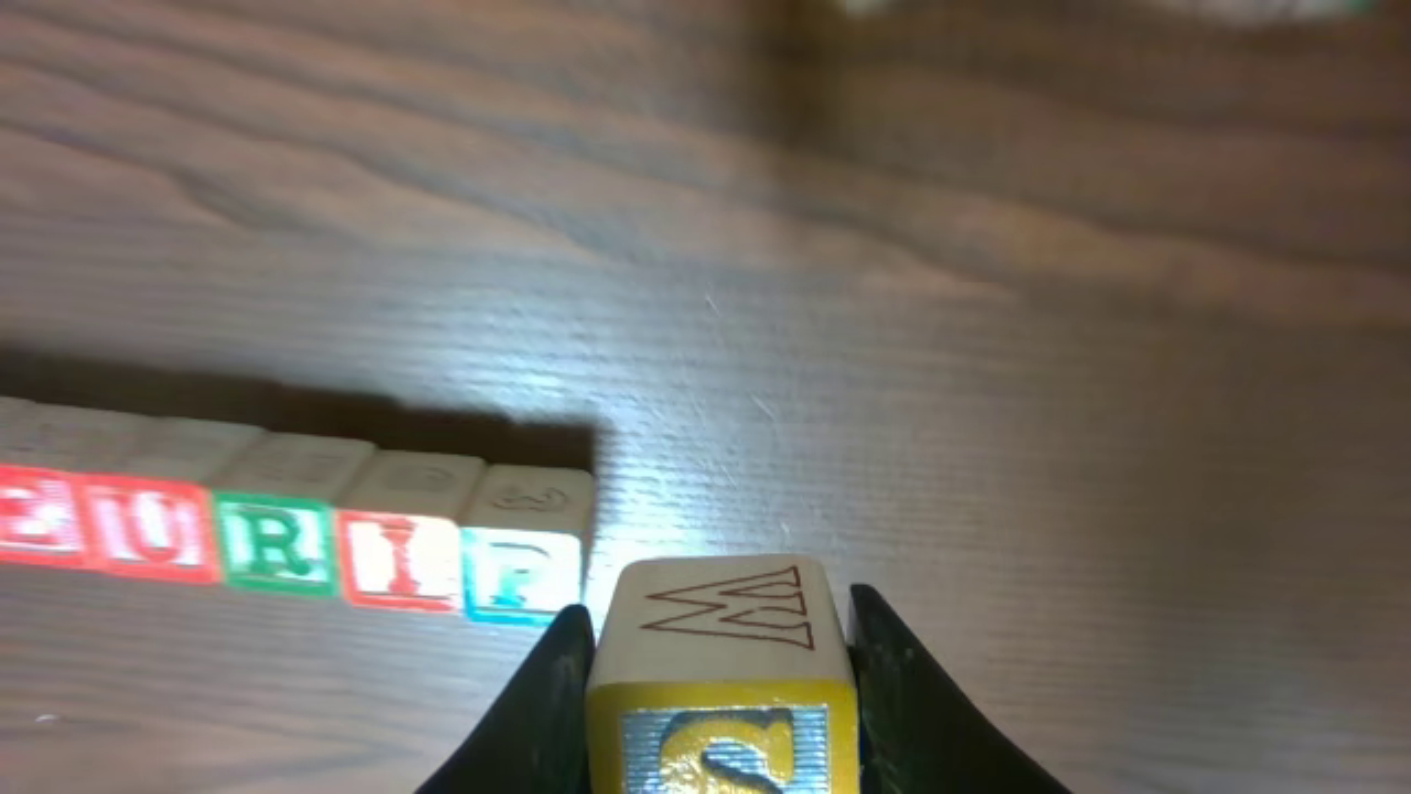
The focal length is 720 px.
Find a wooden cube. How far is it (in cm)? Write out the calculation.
Position in the image: (404, 503)
Edge pixels: (401, 607), (413, 453)
Size in the image = sqrt((413 - 401)^2 + (607 - 453)^2) = 154 px
True size: about 4.0 cm
Depth = focal length * true size / size in the image = 720 * 4.0 / 154 = 18.7 cm
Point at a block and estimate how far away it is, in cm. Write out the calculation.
Position in the image: (722, 695)
Edge pixels: (591, 674), (852, 674)
Size in the image = 852 - 591 = 261 px
True size: about 2.9 cm
Depth = focal length * true size / size in the image = 720 * 2.9 / 261 = 8.0 cm
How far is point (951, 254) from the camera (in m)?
0.178
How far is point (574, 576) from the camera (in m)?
0.181
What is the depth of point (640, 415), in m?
0.196
